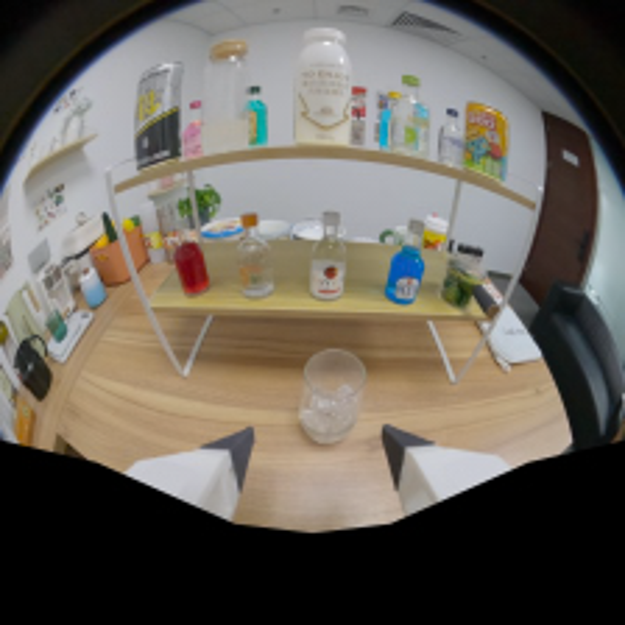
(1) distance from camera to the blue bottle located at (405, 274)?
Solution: approximately 25.4 cm
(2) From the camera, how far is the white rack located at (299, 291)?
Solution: approximately 29.6 cm
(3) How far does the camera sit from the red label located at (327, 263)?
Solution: approximately 24.9 cm
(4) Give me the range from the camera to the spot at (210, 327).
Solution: approximately 47.5 cm
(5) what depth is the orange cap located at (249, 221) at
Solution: approximately 23.3 cm
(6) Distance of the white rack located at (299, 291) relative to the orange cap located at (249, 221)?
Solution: approximately 10.5 cm
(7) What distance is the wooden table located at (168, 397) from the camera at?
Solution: approximately 34.1 cm
